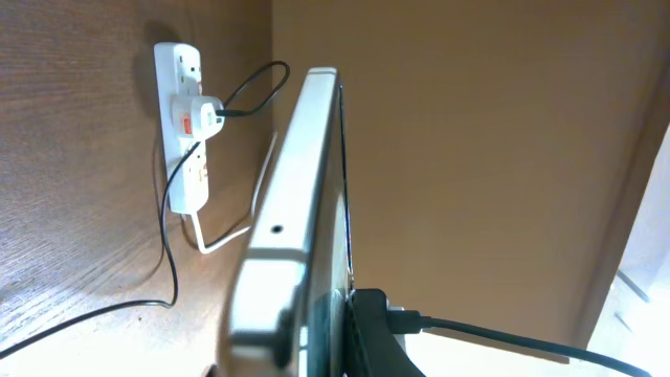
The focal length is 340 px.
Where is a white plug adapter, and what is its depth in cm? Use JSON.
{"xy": [192, 124], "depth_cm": 37.8}
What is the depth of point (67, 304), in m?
0.298
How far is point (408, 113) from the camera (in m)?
0.727
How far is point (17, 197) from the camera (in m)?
0.247
